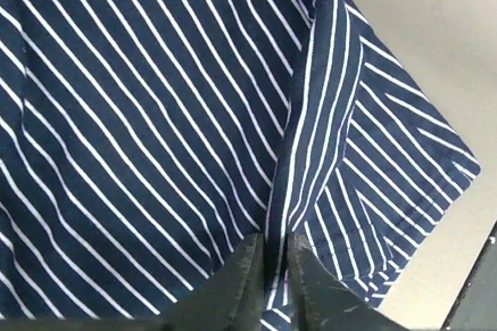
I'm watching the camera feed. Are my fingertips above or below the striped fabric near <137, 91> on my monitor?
Below
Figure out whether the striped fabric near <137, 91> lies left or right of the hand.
Left
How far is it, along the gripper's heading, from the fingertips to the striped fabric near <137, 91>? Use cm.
2.6 centimetres
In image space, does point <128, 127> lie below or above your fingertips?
Above
